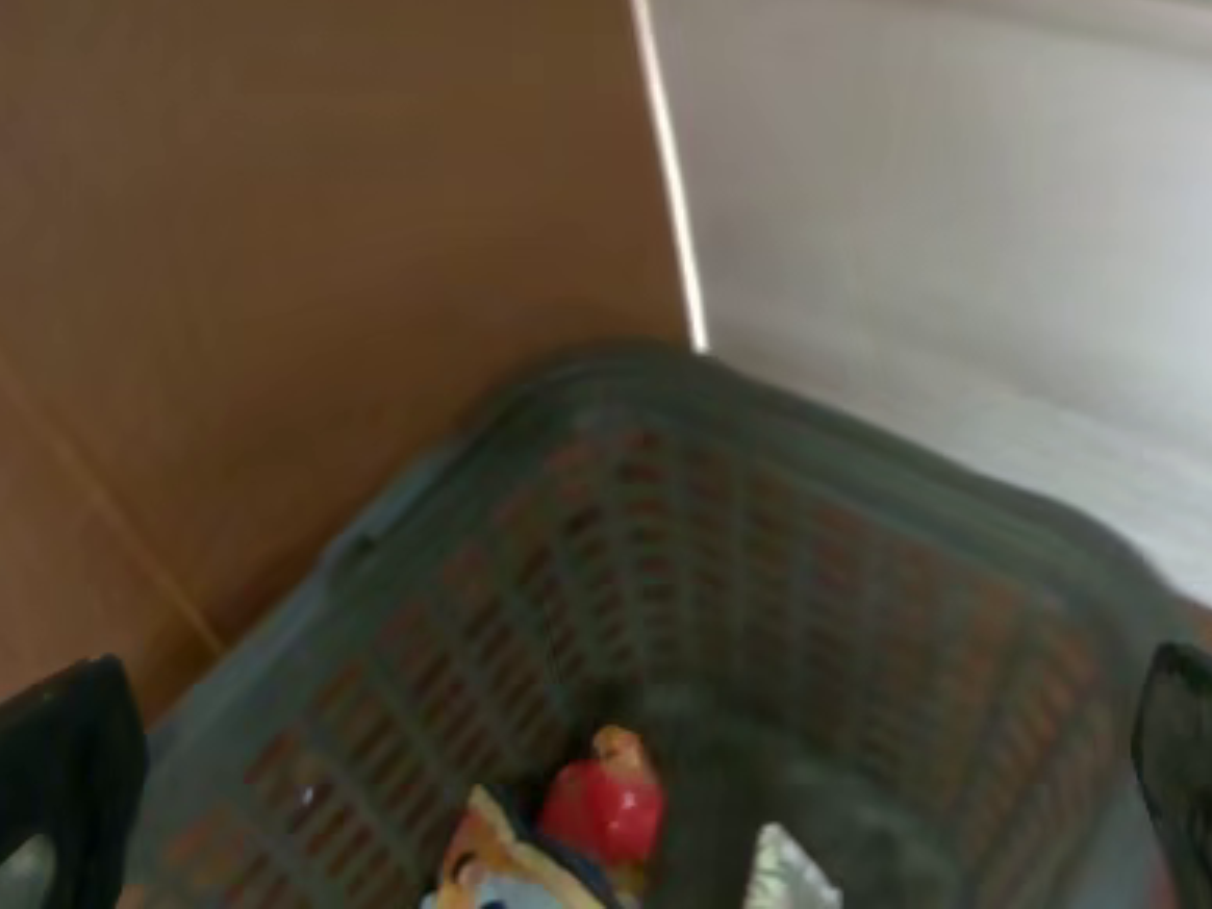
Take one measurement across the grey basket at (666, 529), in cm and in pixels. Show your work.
True size ~ 33.9 cm
Opposite edges: (256, 628), (1174, 624)
Apparent size = sqrt((1174 - 256)**2 + (628 - 624)**2) = 918 px
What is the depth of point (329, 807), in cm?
43.4
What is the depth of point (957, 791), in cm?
50.5
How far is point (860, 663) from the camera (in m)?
0.493
